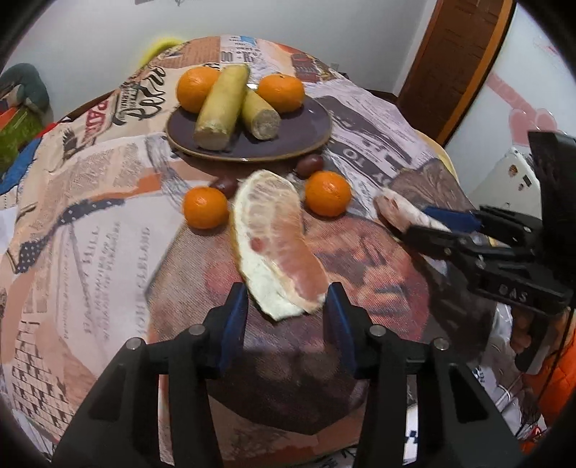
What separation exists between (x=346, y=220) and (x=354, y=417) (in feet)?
0.467

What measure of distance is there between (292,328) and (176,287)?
7.4 cm

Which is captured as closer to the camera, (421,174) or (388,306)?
(388,306)

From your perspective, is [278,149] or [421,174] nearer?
[278,149]

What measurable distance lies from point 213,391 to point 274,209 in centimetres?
11.7

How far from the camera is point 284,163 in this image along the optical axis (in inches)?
7.97

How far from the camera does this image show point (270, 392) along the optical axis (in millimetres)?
96

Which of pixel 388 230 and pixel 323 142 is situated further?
pixel 323 142

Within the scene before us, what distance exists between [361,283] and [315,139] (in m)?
0.152

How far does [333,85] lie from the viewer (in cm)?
37.4

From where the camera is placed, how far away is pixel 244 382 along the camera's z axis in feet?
0.319

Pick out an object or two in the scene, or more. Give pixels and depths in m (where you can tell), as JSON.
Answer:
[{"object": "wooden door", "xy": [450, 65]}, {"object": "dark plate", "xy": [317, 122], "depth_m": 0.239}, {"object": "pink segment", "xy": [277, 245], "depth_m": 0.127}]

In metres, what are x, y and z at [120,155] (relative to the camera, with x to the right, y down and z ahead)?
(-0.178, -0.081, 0.174)

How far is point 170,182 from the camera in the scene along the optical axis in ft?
0.553

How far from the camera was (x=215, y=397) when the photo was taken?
0.089 meters

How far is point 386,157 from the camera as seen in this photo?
0.769 feet

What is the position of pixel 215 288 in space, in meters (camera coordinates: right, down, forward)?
(-0.043, 0.033, 0.124)

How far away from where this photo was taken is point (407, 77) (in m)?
1.577
